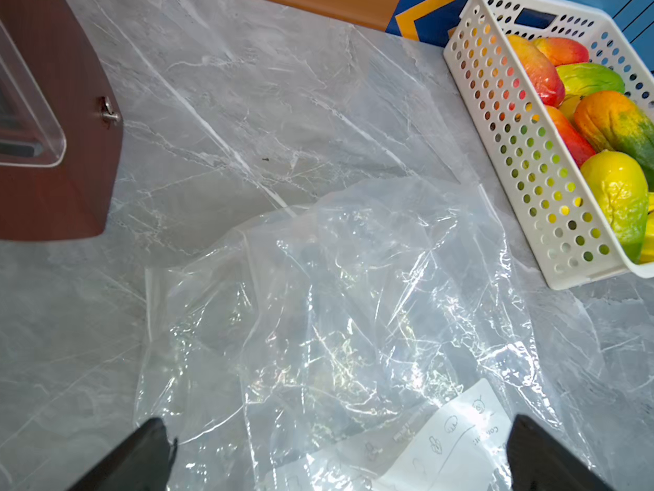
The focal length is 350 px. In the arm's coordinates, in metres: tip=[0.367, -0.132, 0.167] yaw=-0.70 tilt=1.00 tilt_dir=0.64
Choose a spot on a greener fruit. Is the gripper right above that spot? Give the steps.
Greener fruit: pixel (614, 126)
Going straight down, the gripper lands at: (258, 437)
Offset right in the image ≈ 0.328 m
Offset up in the image ≈ 0.271 m
Image right, in the arm's axes = (cos(yaw), sin(yaw)) = (cos(-0.70), sin(-0.70)) = (0.765, -0.644)
Image up, in the arm's axes = (-sin(yaw), cos(yaw)) = (0.644, 0.765)
Move = offset right · image right + offset up · image up = 0.328 · (0.765, -0.644) + 0.271 · (0.644, 0.765) = (0.425, -0.004) m
New position = tip + move = (0.367, -0.132) + (0.425, -0.004) = (0.792, -0.136) m
Distance to move = √(0.425² + (-0.004)²) = 0.425 m
Lined up (within 0.02 m)? 0.425 ≥ 0.02, so no
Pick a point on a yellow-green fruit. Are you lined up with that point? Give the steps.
Yellow-green fruit: pixel (614, 175)
Going straight down, the gripper lands at: (258, 437)
Offset right in the image ≈ 0.303 m
Offset up in the image ≈ 0.208 m
Image right, in the arm's axes = (cos(yaw), sin(yaw)) = (cos(-0.70), sin(-0.70)) = (0.765, -0.644)
Image up, in the arm's axes = (-sin(yaw), cos(yaw)) = (0.644, 0.765)
Move = offset right · image right + offset up · image up = 0.303 · (0.765, -0.644) + 0.208 · (0.644, 0.765) = (0.366, -0.036) m
New position = tip + move = (0.367, -0.132) + (0.366, -0.036) = (0.733, -0.168) m
Distance to move = √(0.366² + (-0.036)²) = 0.368 m
Lined up (within 0.02 m)? 0.368 ≥ 0.02, so no
